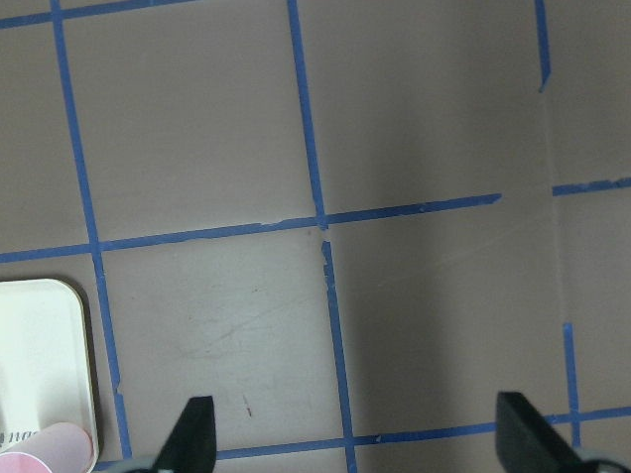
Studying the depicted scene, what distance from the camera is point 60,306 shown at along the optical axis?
1.599ft

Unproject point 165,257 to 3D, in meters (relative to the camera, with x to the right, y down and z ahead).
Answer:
(-0.158, 0.022, 0.485)

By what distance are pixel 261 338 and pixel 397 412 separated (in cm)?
16.5

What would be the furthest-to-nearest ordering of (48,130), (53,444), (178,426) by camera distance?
(48,130) → (53,444) → (178,426)

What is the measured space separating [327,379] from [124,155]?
0.317 m

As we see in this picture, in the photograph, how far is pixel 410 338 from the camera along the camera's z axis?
485 millimetres

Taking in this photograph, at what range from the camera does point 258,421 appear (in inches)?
19.49

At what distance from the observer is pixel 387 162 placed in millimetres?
472

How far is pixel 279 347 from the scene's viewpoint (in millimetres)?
489

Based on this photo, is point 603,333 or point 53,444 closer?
point 53,444

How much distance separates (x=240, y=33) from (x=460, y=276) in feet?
1.103

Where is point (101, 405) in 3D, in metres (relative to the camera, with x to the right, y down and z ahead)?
(-0.232, 0.183, 0.498)

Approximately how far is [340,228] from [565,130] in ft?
0.815

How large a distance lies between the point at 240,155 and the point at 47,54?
223 mm

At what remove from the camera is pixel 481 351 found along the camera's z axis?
1.589ft

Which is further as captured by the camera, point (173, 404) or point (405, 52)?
point (173, 404)

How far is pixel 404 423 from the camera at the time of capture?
0.492 meters

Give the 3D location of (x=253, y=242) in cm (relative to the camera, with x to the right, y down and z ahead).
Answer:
(-6.5, 0.6, 48.2)

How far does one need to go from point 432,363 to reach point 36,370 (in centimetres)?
42.4

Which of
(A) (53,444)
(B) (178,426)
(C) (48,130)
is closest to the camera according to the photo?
(B) (178,426)

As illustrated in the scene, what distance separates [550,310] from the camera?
48.0 cm

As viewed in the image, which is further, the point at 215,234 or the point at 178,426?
the point at 215,234

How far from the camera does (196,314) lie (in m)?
0.488
